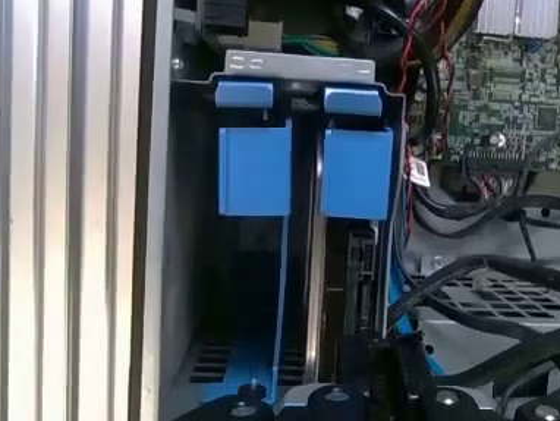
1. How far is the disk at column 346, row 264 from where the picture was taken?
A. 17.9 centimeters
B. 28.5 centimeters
A
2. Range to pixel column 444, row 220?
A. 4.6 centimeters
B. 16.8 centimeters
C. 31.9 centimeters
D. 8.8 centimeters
C
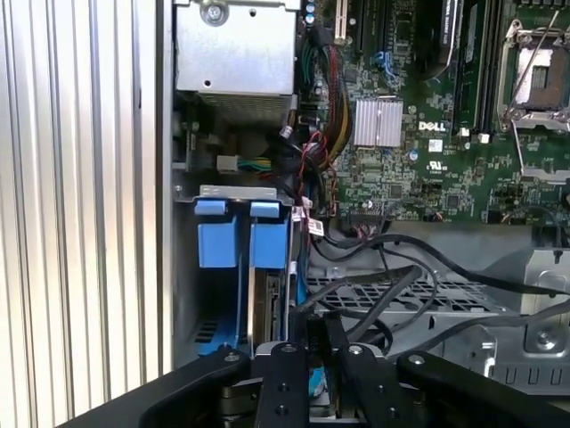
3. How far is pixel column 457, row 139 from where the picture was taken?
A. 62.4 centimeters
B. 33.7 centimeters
B
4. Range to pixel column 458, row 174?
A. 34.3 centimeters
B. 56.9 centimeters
A
